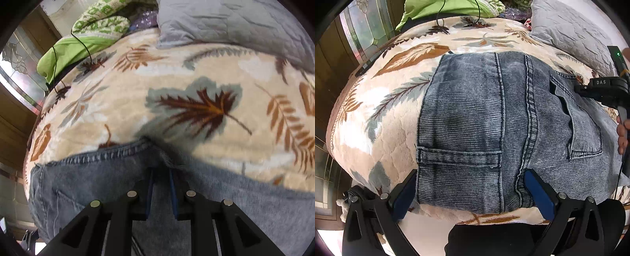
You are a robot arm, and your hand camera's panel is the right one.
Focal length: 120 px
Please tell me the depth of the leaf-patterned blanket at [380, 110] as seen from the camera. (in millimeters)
Approximately 134mm.
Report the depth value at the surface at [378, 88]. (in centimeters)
It's roughly 15.1cm from the lens.
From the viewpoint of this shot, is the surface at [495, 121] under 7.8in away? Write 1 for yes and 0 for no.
1
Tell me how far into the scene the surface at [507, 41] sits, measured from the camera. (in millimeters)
Close to 243mm.
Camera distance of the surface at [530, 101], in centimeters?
I'd say 10.1cm.
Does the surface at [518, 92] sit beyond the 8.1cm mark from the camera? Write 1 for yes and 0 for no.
1
